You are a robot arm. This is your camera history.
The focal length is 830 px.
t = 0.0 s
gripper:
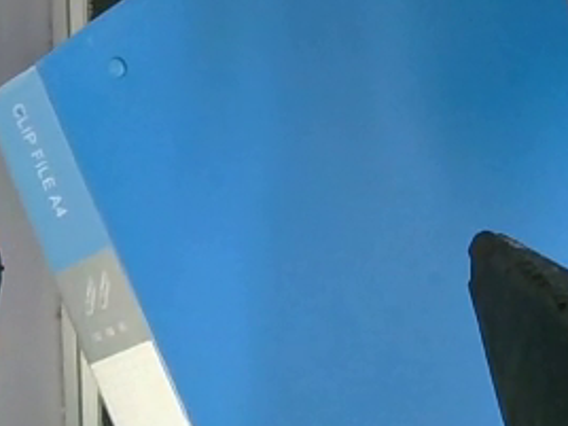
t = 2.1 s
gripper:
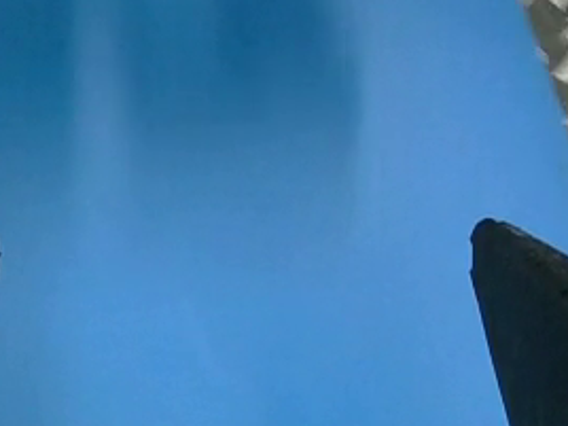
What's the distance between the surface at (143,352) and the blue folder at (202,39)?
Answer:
84 millimeters
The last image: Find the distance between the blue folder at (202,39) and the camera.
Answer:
188 millimeters
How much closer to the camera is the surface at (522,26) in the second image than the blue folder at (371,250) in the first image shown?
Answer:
97 millimeters
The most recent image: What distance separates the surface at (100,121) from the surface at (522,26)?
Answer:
104 millimeters
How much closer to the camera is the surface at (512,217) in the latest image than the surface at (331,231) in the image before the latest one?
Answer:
82 millimeters
